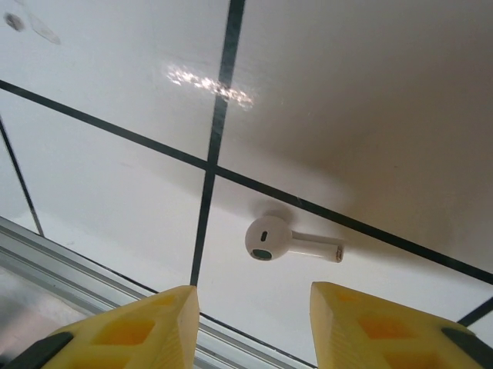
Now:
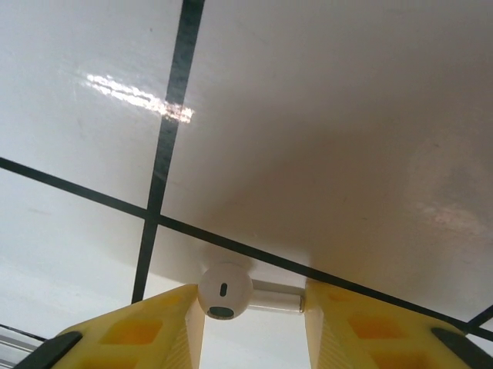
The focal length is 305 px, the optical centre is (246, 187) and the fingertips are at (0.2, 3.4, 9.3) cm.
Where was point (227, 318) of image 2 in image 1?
[266, 259]
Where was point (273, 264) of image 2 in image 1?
[313, 213]
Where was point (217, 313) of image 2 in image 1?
[258, 254]
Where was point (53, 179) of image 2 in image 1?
[137, 136]
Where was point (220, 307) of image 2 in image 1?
[261, 250]
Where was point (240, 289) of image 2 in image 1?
[279, 237]
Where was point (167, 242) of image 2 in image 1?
[223, 190]
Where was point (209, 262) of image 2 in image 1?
[259, 210]
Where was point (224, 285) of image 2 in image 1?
[265, 233]
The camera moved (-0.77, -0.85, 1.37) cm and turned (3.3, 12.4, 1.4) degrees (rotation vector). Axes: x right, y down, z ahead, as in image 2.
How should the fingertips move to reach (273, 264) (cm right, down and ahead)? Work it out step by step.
Same point in image 1: (313, 213)
Lens distortion: small
With the camera's turn undone = (313, 213) rotated by (-3.3, -12.4, -1.4) degrees = (247, 229)
Parallax in y = 229 - 264 = -35 px
Pixels from centre = 229 - 187 = 42 px
Depth = (focal length × move down - pixels from centre × move ahead) / parallax = (305 × (-0.85) - 42 × 1.37) / (-35) = (-259.25 - 57.54) / (-35) = -316.79 / (-35) = 9.1 cm
Right of the camera = (x - centre x) × depth / focal length = (273 - 246) × 9.1 / 305 = 0.8 cm
Down from the camera = (y - centre y) × depth / focal length = (264 - 187) × 9.1 / 305 = 2.3 cm
From the fingertips = (right, down, depth) - fingertips = (0.8, 2.3, 9.1) - (0.2, 3.4, 9.3) = (0.6, -1.1, -0.2) cm
Between the fingers? maybe
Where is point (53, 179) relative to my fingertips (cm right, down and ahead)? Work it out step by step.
Same point in image 1: (137, 136)
Lens distortion: small
With the camera's turn undone = (137, 136) rotated by (-3.3, -12.4, -1.4) degrees = (55, 153)
Parallax in y = 153 - 179 = -26 px
Pixels from centre = 153 - 187 = -34 px
Depth = (focal length × move down - pixels from centre × move ahead) / parallax = (305 × (-0.85) - (-34) × 1.37) / (-26) = (-259.25 - (-46.58)) / (-26) = -212.67 / (-26) = 8.2 cm
Right of the camera = (x - centre x) × depth / focal length = (53 - 246) × 8.2 / 305 = -5.2 cm
Down from the camera = (y - centre y) × depth / focal length = (179 - 187) × 8.2 / 305 = -0.2 cm
From the fingertips = (right, down, depth) - fingertips = (-5.2, -0.2, 8.2) - (0.2, 3.4, 9.3) = (-5.4, -3.6, -1.1) cm
Between the fingers? no
